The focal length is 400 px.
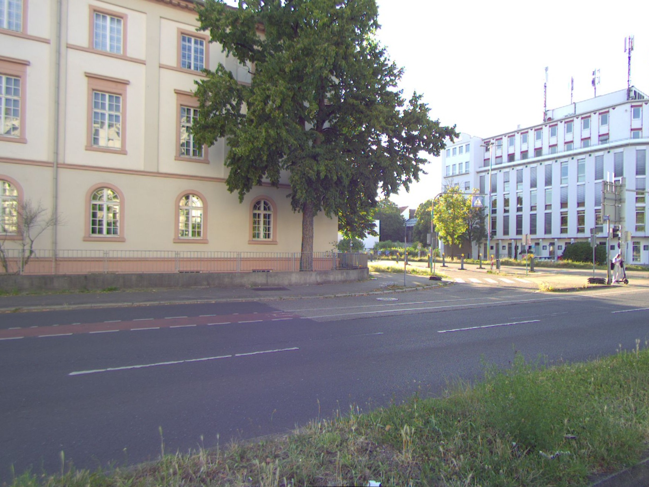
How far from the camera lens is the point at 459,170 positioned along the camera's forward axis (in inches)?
2834

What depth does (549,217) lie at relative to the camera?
194 ft

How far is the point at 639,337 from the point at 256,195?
692 inches

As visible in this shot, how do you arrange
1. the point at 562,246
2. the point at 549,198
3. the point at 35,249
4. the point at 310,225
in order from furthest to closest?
1. the point at 549,198
2. the point at 562,246
3. the point at 310,225
4. the point at 35,249

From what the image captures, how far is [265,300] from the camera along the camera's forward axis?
42.0 feet

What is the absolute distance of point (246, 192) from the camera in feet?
68.5

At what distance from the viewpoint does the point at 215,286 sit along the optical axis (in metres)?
15.5

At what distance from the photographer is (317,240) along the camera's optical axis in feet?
74.3

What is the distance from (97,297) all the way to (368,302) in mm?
8056

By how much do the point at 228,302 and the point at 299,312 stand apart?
2994 mm

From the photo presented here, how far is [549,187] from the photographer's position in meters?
59.2

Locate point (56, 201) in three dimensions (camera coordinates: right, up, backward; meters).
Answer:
(-11.14, 1.67, -17.48)

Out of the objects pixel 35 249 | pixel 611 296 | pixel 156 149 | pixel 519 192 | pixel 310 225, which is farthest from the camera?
pixel 519 192

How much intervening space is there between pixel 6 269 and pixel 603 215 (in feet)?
87.5

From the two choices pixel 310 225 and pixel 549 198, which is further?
pixel 549 198

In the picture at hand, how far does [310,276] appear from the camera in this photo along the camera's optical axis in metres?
18.0

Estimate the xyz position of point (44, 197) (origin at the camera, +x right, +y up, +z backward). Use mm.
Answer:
(-11494, 1809, -17287)

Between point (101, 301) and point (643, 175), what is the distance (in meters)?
62.5

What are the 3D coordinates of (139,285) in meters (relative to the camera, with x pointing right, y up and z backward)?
(-6.67, -1.47, -14.94)

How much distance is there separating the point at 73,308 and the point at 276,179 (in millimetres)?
10158

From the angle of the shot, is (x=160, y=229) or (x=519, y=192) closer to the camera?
(x=160, y=229)

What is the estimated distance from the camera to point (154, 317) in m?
9.37

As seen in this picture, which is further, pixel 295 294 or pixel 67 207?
pixel 67 207
